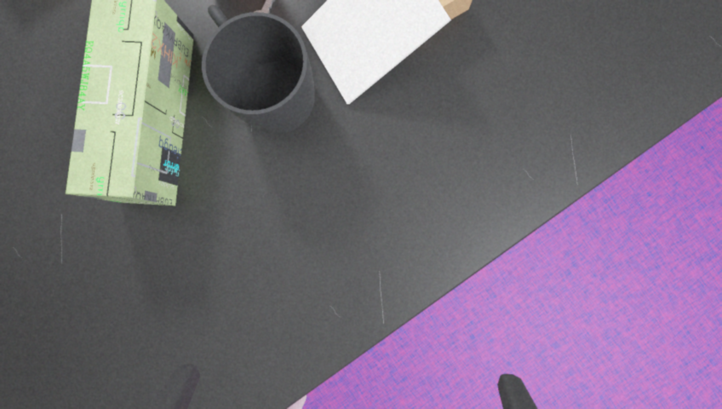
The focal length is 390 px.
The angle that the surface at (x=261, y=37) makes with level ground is 87°.
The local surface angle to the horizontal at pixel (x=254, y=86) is 0°.
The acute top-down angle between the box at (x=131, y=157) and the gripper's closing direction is 87°.
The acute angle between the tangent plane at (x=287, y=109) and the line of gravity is 2°.
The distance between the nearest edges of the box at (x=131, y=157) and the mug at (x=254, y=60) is 1.4 inches.
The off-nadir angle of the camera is 6°.
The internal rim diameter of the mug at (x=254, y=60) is 3.1 inches.
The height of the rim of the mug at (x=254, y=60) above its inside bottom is 2.8 inches.
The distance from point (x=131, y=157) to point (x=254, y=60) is 5.7 inches.
